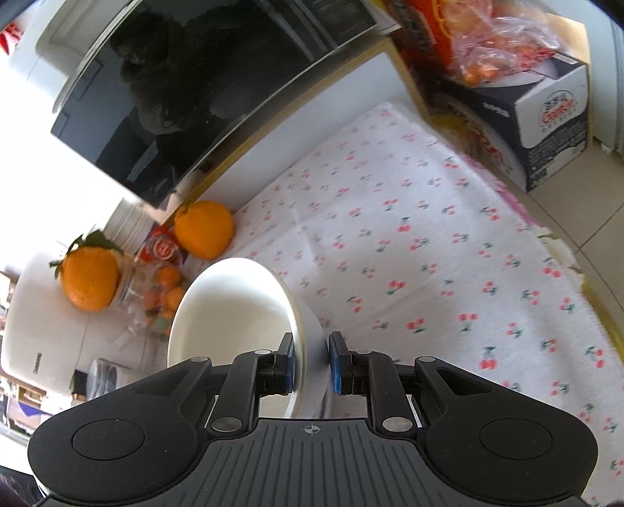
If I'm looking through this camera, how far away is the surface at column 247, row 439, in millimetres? 51 millimetres
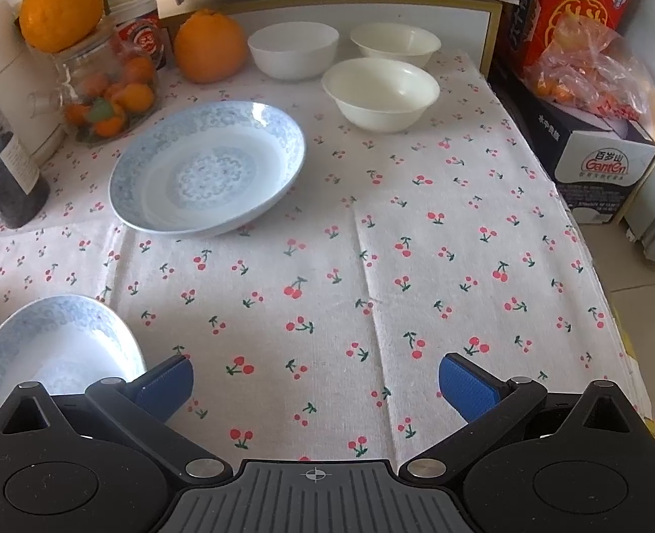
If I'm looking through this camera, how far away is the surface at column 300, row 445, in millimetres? 198 millimetres
